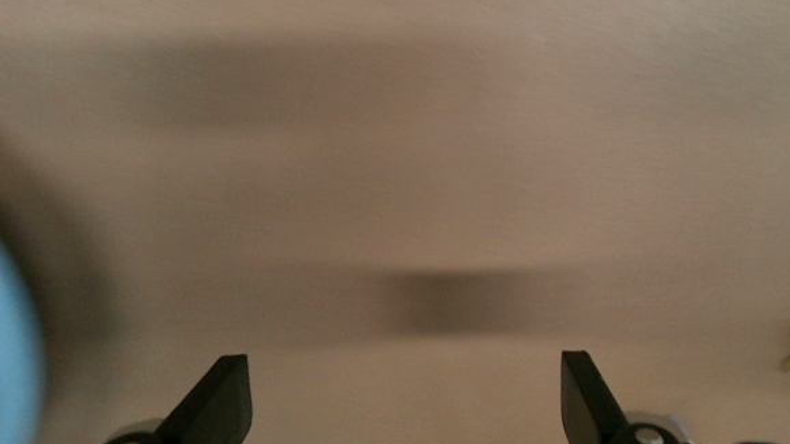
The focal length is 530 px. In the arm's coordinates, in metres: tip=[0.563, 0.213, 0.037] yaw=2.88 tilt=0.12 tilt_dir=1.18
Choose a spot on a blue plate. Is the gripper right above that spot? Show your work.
Blue plate: pixel (22, 362)
Going straight down, the gripper lands at: (413, 297)
Error right in the image ≈ -0.140 m
Error up in the image ≈ -0.015 m
Image right, in the arm's axes = (cos(yaw), sin(yaw)) = (cos(2.88), sin(2.88)) = (-0.966, 0.259)
Image up, in the arm's axes = (-sin(yaw), cos(yaw)) = (-0.259, -0.966)
Move = error right × image right + error up × image up = -0.140 × (-0.966, 0.259) + (-0.015) × (-0.259, -0.966) = (0.139, -0.022) m
Goal = tip + move = (0.563, 0.213) + (0.139, -0.022) = (0.702, 0.191) m
Distance to move = √(0.139² + (-0.022)²) = 0.141 m
Lined up (within 0.02 m)? 0.141 ≥ 0.02, so no
